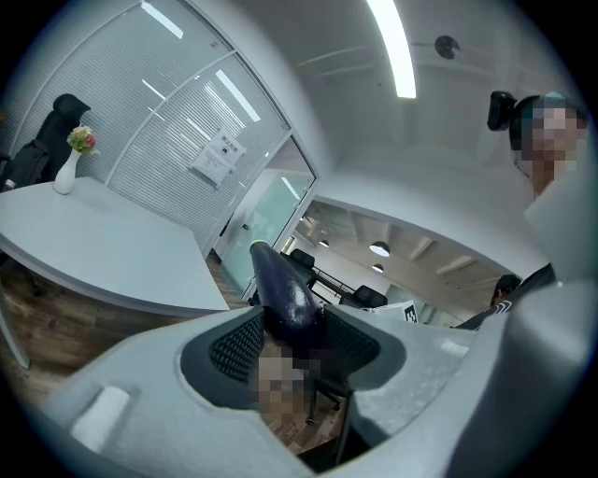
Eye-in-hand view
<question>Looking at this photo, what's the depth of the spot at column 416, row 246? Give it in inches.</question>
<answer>184.3</answer>
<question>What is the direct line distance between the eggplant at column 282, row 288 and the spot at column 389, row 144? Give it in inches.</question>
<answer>125.2</answer>
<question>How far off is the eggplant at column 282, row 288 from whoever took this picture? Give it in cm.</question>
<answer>10.4</answer>
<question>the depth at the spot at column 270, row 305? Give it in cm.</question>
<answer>9.9</answer>
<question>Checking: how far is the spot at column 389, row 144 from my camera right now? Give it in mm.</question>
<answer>2086</answer>
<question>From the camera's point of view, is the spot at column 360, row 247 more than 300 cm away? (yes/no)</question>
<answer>Yes</answer>
